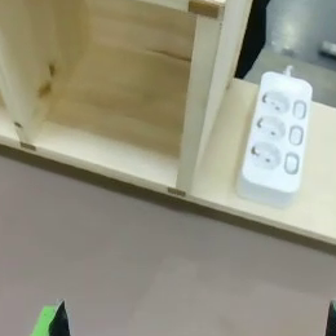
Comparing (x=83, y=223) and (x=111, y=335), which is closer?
(x=111, y=335)

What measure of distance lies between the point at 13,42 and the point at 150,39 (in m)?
0.221

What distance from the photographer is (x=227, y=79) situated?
57.4cm

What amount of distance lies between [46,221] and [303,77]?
1.583 meters

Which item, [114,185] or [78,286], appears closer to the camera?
[78,286]

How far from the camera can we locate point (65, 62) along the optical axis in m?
0.568

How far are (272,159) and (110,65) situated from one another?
0.248m

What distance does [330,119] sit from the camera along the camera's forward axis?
614 millimetres

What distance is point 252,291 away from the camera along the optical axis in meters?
0.538

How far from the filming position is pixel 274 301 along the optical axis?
53.2cm

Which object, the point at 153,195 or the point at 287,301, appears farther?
the point at 153,195

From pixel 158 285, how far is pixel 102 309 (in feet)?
0.234

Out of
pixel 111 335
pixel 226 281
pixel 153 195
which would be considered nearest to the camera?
pixel 111 335

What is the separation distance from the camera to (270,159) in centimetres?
52.9

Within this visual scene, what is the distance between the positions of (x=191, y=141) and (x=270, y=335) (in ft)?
0.818

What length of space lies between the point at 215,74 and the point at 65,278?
1.019 ft

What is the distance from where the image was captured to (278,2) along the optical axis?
2.154 metres

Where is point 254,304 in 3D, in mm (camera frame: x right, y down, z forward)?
(100, 160, 529)

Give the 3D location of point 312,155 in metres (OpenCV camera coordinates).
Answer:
(0.184, -0.016, 0.583)

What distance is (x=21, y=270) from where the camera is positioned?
21.19 inches

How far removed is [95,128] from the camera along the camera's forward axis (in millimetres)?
561

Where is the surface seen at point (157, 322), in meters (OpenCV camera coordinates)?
(-0.014, 0.176, 0.516)

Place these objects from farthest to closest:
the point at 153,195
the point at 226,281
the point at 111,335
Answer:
the point at 153,195, the point at 226,281, the point at 111,335
